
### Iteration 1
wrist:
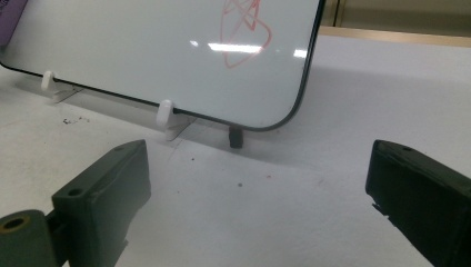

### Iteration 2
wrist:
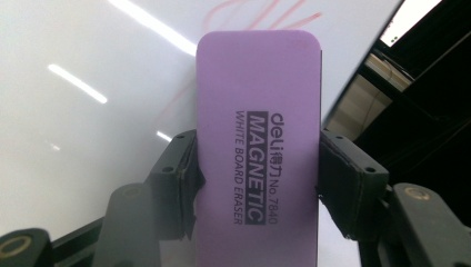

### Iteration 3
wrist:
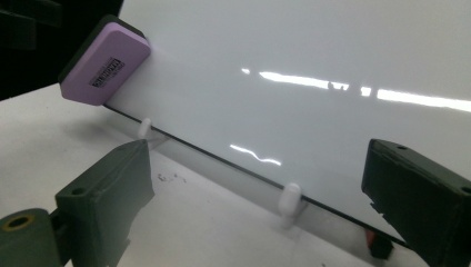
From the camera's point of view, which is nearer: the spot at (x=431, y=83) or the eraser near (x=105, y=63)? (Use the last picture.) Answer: The spot at (x=431, y=83)
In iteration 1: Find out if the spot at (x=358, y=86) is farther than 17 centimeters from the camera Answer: Yes
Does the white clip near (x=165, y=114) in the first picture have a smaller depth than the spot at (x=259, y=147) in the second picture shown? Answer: No
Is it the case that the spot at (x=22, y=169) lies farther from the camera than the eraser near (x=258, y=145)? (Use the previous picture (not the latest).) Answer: Yes
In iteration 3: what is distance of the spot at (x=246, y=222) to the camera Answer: 18.6 centimeters
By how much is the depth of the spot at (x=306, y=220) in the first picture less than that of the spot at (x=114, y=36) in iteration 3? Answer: 9.0 centimeters
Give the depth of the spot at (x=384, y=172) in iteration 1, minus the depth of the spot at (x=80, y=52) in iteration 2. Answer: -3.2 centimeters
